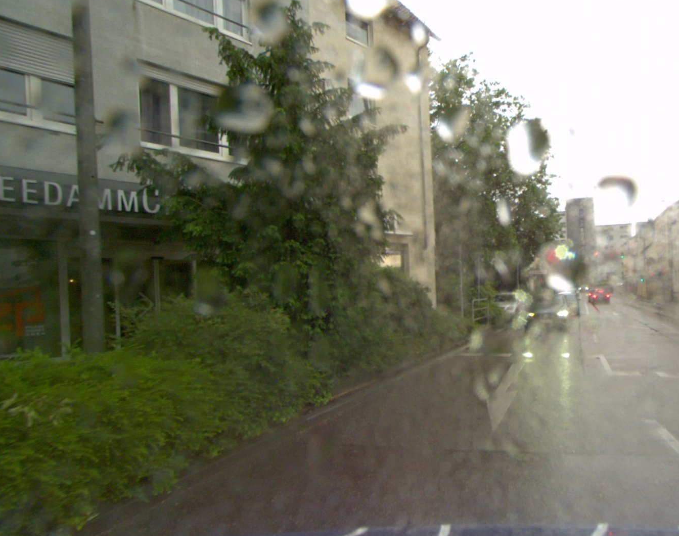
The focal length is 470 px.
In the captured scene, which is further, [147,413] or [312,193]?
[312,193]

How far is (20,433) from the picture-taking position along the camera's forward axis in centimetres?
338

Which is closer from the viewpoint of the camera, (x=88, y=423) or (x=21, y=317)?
(x=88, y=423)

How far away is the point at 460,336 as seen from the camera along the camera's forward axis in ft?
41.8

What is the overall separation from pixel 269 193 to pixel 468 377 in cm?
513

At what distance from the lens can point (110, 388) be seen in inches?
169

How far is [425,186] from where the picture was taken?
17.6 meters

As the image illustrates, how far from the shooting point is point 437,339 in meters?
11.2

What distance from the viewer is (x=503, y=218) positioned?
2711 centimetres

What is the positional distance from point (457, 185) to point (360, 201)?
17.1 meters

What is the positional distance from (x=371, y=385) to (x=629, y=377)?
4.90 meters

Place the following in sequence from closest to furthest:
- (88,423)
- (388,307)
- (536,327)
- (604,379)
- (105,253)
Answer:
(88,423), (604,379), (388,307), (105,253), (536,327)

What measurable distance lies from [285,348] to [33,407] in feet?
9.70

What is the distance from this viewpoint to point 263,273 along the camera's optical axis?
21.4ft

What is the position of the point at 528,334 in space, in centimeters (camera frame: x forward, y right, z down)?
(1686, 740, 256)

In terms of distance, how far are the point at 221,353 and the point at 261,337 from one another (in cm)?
47

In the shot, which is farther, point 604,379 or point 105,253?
point 105,253

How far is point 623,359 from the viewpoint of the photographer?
9755 millimetres

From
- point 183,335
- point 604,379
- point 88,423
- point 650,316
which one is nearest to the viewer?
point 88,423

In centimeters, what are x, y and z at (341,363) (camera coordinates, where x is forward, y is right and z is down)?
(706, 11, 142)

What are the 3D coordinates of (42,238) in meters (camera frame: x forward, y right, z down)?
(10.60, -5.45, -0.52)

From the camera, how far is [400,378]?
873 cm

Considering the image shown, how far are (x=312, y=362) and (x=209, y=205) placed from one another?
282cm
